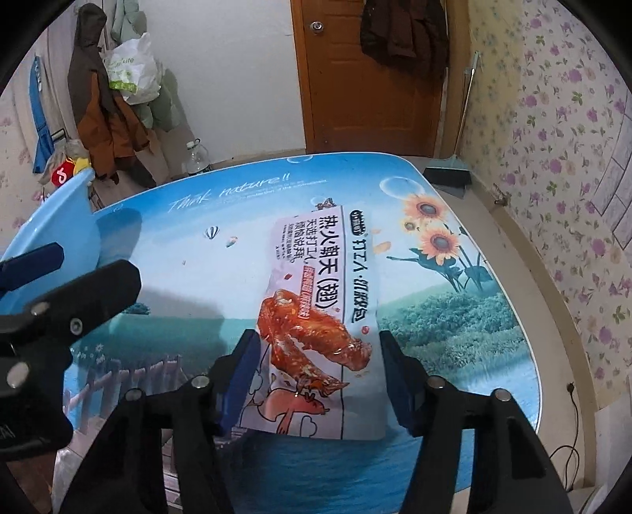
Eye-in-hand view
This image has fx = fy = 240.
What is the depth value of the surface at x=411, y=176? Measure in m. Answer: 0.252 m.
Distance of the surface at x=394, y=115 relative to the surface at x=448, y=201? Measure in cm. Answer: 66.5 cm.
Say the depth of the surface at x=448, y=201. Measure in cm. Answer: 112.5 cm.
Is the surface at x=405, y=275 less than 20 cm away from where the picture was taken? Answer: Yes.
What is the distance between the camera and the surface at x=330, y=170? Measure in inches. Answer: 10.5 in.
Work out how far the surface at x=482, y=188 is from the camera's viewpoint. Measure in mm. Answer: 1076 mm.
